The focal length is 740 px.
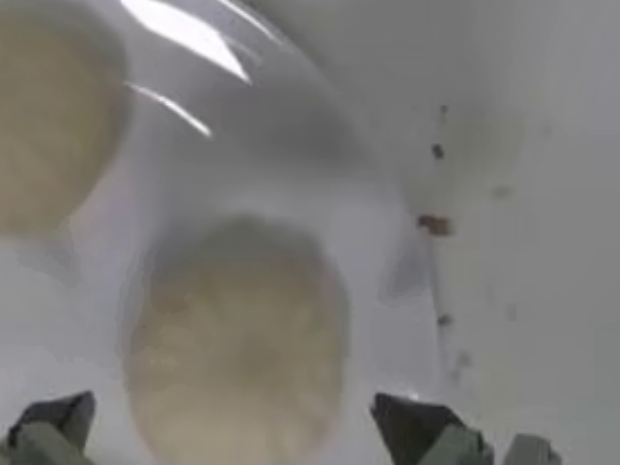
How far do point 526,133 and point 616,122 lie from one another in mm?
38

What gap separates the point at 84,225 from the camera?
24.5cm

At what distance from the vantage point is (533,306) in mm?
291

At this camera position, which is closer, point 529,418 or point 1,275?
point 1,275

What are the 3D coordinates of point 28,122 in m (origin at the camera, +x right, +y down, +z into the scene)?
(-0.094, -0.037, 0.235)

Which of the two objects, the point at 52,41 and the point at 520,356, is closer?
the point at 52,41

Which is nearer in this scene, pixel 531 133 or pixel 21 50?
pixel 21 50

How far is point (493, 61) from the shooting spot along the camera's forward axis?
28.8 cm

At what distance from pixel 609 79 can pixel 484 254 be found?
0.085 metres

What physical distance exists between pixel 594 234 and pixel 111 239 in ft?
0.599

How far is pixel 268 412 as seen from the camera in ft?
0.845

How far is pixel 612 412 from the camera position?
0.983 ft

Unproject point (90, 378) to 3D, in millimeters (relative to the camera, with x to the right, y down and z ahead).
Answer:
(-76, 50, 246)

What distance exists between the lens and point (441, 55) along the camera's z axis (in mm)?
282

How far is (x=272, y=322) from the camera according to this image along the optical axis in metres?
0.257

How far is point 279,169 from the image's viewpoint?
25.5 centimetres

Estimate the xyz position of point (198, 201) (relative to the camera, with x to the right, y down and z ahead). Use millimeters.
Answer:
(-39, -11, 251)

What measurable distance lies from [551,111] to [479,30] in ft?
0.135

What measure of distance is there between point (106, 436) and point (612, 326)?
0.195 metres

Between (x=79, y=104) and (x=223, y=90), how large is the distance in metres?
0.048

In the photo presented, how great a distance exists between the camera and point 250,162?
0.828 ft
